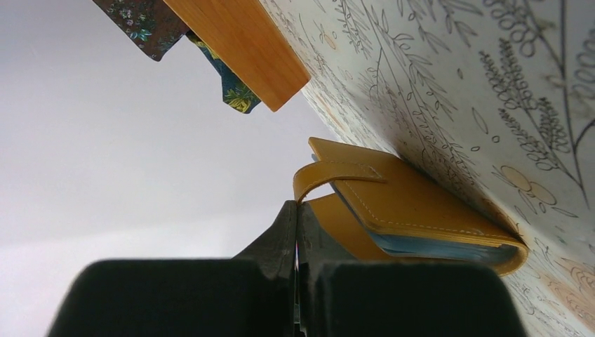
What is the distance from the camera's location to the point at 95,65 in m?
0.398

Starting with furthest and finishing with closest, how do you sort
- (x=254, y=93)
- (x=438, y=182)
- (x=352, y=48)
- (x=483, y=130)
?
(x=254, y=93)
(x=438, y=182)
(x=352, y=48)
(x=483, y=130)

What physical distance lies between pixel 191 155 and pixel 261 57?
362mm

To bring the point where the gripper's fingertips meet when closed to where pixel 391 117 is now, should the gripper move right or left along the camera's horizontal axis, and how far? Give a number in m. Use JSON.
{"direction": "right", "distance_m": 0.046}

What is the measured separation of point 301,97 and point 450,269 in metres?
0.577

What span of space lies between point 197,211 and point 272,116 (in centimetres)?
26.4

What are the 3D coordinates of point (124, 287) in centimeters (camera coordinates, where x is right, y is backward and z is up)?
(-1.9, -3.2, -1.2)

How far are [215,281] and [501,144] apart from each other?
79 millimetres

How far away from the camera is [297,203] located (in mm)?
139

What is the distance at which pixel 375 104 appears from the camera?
0.523ft

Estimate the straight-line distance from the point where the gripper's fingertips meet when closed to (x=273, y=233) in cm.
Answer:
4.9

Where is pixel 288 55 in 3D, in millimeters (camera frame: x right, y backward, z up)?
(-10, -255, 98)

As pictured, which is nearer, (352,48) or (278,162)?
(352,48)

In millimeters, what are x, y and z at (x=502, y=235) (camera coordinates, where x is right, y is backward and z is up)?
(82, -122, -26)

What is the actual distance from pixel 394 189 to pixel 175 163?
48.6cm

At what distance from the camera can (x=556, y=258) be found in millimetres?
106

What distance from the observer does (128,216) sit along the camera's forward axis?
583 mm

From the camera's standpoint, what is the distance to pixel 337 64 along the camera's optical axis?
0.538ft

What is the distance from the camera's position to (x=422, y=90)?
0.315ft

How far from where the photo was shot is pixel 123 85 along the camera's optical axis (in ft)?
1.412

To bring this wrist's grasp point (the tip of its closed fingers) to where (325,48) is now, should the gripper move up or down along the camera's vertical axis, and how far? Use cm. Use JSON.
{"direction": "up", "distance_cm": 8.4}

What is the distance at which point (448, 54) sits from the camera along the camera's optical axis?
0.224ft

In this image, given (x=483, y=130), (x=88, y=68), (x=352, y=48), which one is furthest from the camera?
(x=88, y=68)

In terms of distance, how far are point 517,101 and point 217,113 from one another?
51.3 centimetres

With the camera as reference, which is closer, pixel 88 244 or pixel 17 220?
pixel 17 220

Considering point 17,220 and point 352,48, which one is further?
point 17,220

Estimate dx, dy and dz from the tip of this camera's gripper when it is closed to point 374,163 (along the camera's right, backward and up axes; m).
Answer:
(0.045, -0.031, 0.023)
